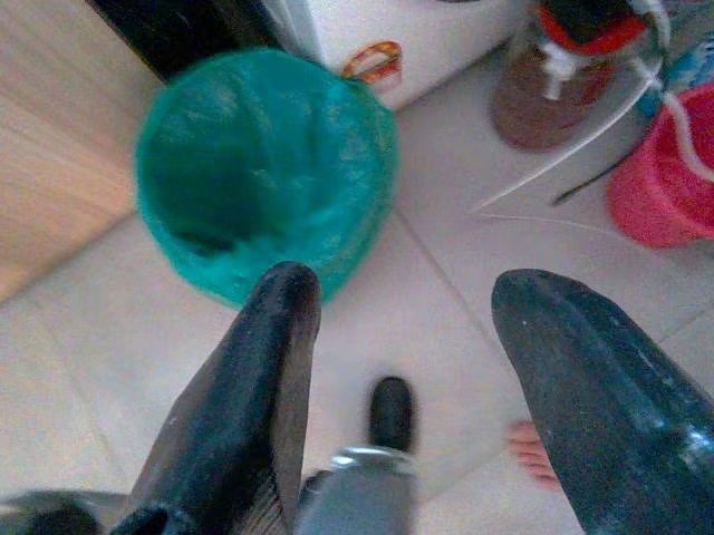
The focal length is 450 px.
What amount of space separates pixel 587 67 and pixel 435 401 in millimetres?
487

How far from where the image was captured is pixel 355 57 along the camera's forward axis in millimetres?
507

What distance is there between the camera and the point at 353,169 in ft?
1.658

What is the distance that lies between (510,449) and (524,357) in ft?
2.126

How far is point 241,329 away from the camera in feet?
0.232

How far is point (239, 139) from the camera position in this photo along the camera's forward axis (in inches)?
23.04

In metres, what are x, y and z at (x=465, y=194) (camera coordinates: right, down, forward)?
(0.173, -0.108, 0.720)

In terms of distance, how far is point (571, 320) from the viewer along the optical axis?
0.236 ft

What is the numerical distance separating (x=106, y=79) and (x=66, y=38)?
0.069 meters

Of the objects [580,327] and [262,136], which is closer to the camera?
[580,327]

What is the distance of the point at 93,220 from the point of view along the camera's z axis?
0.744 m

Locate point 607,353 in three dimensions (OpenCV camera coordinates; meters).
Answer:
(0.036, 0.013, 0.065)

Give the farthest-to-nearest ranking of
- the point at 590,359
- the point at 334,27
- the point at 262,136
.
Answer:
the point at 262,136
the point at 334,27
the point at 590,359

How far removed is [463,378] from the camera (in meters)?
0.676

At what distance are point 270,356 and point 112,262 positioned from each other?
801mm

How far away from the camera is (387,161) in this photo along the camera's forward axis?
550 millimetres

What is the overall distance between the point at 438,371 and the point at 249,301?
2.092 ft

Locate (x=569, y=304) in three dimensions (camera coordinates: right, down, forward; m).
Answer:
(0.035, 0.007, 0.074)

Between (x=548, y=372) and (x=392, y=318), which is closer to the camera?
(x=548, y=372)

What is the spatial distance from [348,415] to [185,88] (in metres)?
0.496

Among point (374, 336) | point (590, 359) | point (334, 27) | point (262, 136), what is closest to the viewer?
point (590, 359)

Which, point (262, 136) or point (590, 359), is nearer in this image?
point (590, 359)

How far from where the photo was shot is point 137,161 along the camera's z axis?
0.490 m
